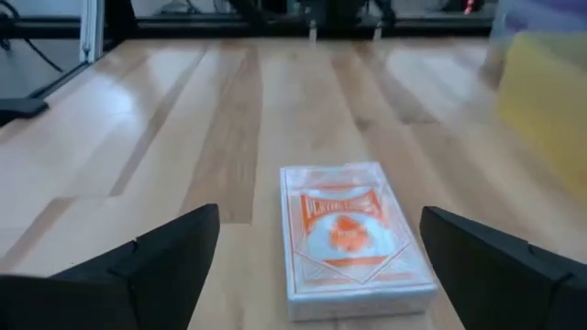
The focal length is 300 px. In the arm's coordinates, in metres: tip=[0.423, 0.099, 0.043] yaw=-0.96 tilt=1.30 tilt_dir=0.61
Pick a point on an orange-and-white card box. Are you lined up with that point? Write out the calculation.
Orange-and-white card box: pixel (358, 271)
Where the gripper would land, going straight down: (318, 280)
Offset right in the picture ≈ 0.018 m
Offset up in the picture ≈ 0.005 m
Picture right, in the arm's axes = (cos(yaw), sin(yaw)) = (cos(-0.96), sin(-0.96)) = (0.574, -0.819)
Picture up, in the arm's axes = (-sin(yaw), cos(yaw)) = (0.819, 0.574)
Move = offset right · picture right + offset up · picture up = 0.018 · (0.574, -0.819) + 0.005 · (0.819, 0.574) = (0.014, -0.012) m
Goal = tip + move = (0.423, 0.099) + (0.014, -0.012) = (0.437, 0.087) m
Length of the move = √(0.014² + (-0.012)²) = 0.018 m
Lined up (within 0.02 m)? 0.018 < 0.02, so yes
